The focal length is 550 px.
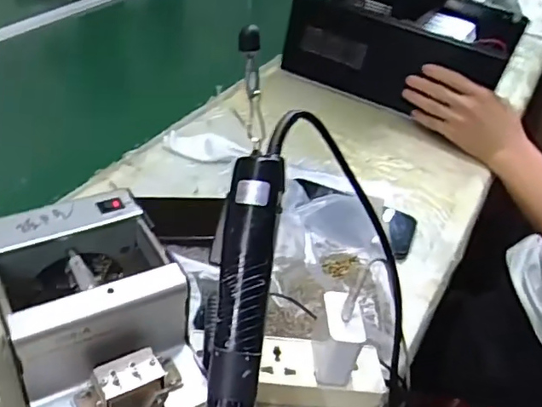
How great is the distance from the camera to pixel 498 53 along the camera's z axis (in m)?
0.922

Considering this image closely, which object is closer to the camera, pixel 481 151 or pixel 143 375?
pixel 143 375

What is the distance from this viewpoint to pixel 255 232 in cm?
37.8

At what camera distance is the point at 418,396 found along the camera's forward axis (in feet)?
3.186

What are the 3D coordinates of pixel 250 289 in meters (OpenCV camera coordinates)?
(-0.015, 0.059, 0.372)

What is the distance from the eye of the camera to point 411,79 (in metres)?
0.862

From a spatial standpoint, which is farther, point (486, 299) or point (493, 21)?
point (493, 21)

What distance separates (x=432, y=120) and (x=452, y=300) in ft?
0.986

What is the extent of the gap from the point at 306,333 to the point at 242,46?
29.0cm

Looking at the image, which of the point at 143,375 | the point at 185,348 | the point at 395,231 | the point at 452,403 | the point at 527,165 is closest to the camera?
the point at 143,375

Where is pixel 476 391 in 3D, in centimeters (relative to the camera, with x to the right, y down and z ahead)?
(32.7, 30.2, 91.1)

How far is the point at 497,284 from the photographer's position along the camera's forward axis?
2.972ft

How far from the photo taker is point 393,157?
0.822 metres

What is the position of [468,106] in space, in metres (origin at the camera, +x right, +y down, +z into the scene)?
(0.270, -0.133, 0.810)

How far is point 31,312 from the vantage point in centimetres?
33.8

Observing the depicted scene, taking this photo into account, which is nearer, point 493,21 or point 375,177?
point 375,177

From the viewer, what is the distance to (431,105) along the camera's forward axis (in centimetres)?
84.6

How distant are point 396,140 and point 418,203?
153 millimetres

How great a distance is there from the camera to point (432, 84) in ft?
2.753

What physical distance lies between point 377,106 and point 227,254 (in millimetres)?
620

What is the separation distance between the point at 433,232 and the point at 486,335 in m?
0.286

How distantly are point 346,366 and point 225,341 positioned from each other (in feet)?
0.421

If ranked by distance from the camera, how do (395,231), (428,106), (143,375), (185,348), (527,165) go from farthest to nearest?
1. (428,106)
2. (527,165)
3. (395,231)
4. (185,348)
5. (143,375)
